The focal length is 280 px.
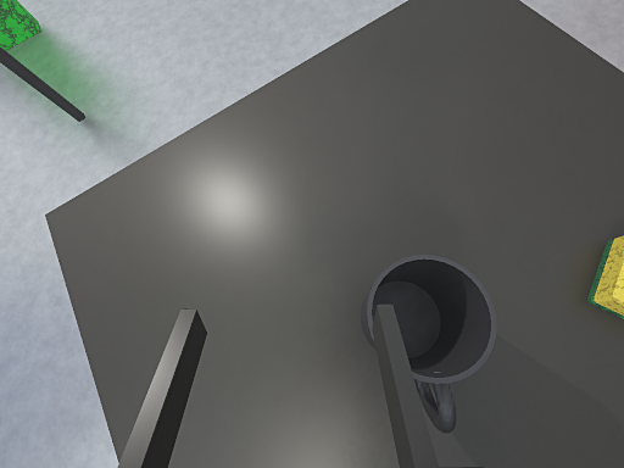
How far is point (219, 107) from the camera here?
4.941ft

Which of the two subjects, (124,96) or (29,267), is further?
(124,96)

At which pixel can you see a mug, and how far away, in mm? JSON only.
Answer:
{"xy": [435, 326], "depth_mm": 259}

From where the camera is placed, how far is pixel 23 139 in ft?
5.278

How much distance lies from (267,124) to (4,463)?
5.578 feet

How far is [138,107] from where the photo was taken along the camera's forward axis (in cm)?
157.6

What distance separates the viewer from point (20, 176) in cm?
153.0

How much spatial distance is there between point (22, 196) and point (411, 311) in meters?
2.034

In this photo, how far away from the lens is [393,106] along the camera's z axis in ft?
1.120

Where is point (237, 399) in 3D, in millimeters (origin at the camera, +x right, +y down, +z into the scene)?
(-70, 154, 265)

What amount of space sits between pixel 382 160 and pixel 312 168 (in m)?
0.079

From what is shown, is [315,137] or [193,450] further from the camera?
[315,137]

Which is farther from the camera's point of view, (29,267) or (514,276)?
(29,267)

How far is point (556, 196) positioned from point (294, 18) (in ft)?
6.052

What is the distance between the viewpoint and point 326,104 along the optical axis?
0.354 meters

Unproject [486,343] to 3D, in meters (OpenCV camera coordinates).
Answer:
(0.102, 0.064, 0.166)

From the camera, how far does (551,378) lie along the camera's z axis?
0.788ft

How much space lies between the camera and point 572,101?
0.315m
